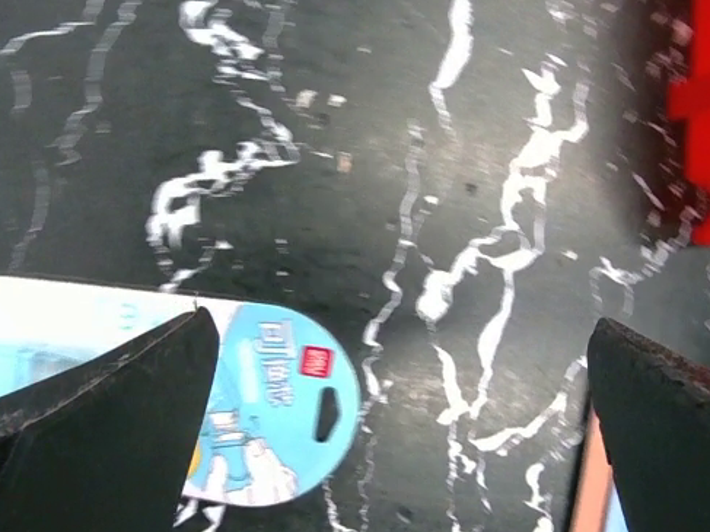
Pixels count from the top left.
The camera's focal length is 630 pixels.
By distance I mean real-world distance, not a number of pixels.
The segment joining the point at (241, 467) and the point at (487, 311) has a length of 5 inches.
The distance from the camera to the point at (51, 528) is 3 inches.
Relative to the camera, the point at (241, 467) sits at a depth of 10 inches.
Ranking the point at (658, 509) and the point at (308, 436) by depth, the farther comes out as the point at (308, 436).
